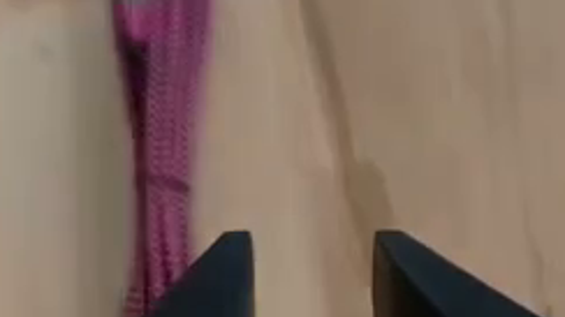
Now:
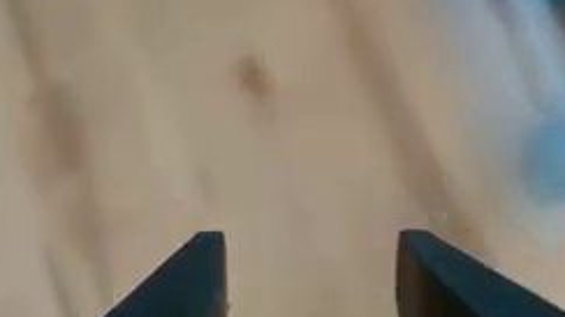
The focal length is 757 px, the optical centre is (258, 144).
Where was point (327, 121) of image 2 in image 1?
out of view
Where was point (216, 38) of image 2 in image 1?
out of view
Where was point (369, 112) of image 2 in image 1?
out of view
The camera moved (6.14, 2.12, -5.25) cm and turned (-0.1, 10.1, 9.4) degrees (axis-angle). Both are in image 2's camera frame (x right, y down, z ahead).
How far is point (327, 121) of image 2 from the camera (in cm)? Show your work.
Match in image 1: out of view, so can't triangulate
Depth ≈ 25.6 cm
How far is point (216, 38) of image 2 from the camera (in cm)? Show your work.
Match in image 1: out of view, so can't triangulate
Depth ≈ 26.4 cm
